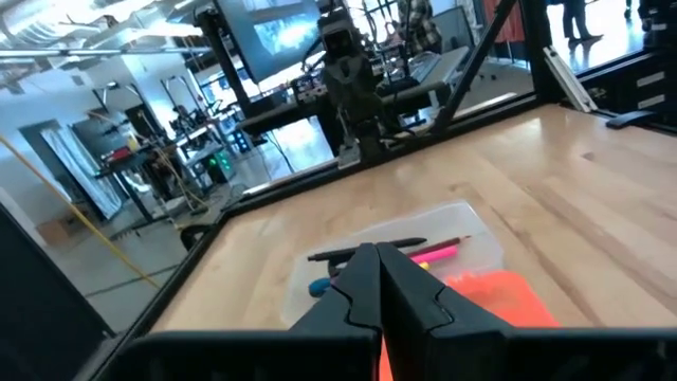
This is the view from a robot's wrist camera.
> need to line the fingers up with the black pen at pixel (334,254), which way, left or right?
left
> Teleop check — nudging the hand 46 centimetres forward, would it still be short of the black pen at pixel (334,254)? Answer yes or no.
no
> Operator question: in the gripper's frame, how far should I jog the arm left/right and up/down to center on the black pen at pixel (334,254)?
left 1.9 centimetres / down 16.3 centimetres
